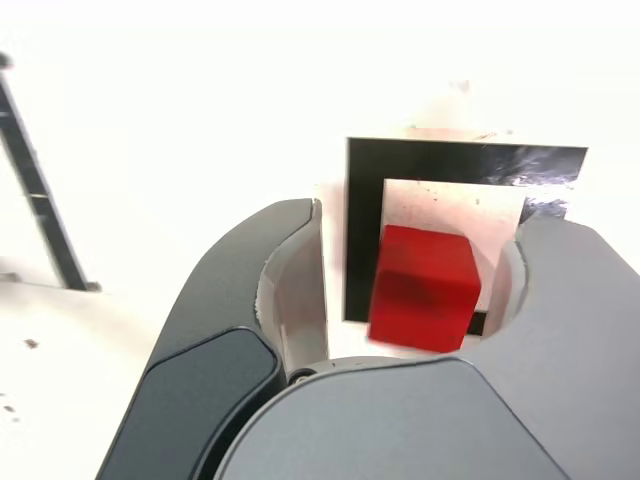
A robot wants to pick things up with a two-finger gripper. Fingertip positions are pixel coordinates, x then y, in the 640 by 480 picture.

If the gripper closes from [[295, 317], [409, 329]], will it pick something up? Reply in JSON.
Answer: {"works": false, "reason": "slips"}

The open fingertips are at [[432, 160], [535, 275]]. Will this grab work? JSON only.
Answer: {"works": false, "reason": "slips"}

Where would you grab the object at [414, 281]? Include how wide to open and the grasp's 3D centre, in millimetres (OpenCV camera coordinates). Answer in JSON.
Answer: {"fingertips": [[354, 266], [485, 284]], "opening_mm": 63, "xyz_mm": [49, 17, 189]}

